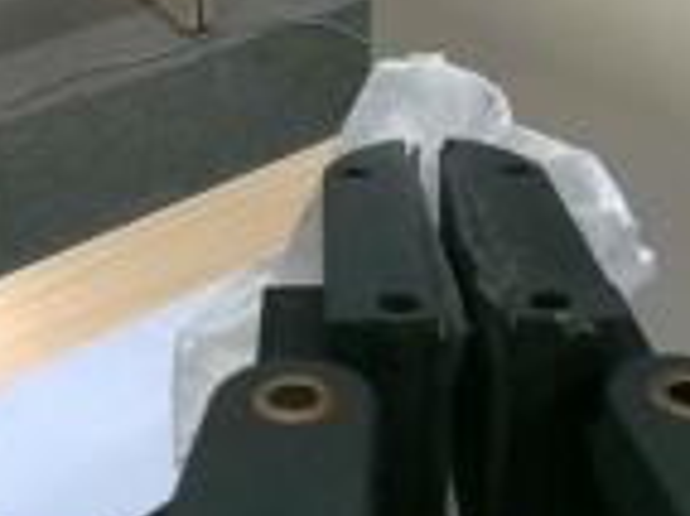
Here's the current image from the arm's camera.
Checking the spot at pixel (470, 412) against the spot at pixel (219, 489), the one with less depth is the spot at pixel (219, 489).
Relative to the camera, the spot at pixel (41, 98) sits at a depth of 170.9 centimetres.
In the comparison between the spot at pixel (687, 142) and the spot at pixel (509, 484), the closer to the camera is the spot at pixel (509, 484).
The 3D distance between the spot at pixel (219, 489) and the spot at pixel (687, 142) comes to 16.7 centimetres.
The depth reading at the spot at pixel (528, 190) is 10.1 centimetres.
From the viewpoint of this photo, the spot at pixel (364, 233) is 9.2 centimetres away.
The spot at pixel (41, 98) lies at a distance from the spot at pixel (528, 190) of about 170.9 centimetres.
